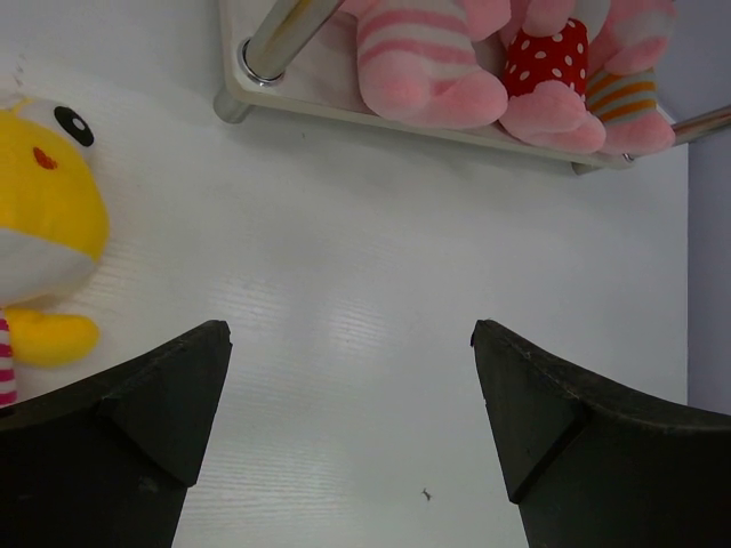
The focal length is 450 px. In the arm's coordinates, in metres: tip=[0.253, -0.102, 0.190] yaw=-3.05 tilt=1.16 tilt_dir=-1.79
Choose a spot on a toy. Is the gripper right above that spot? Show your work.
Toy: at (54, 223)
Where the gripper would land: (206, 344)
Error right in the picture ≈ -0.089 m
Error up in the picture ≈ 0.052 m
Picture right, in the arm's axes = (cos(yaw), sin(yaw)) = (cos(-3.05), sin(-3.05)) = (-0.996, -0.091)
Picture up, in the arm's axes = (-sin(yaw), cos(yaw)) = (0.091, -0.996)
Move = error right × picture right + error up × picture up = -0.089 × (-0.996, -0.091) + 0.052 × (0.091, -0.996) = (0.093, -0.044) m
Target = tip + move = (0.253, -0.102) + (0.093, -0.044) = (0.346, -0.146) m
Length of the move = √(0.093² + (-0.044)²) = 0.103 m
Lined up (within 0.02 m)? 0.103 ≥ 0.02, so no
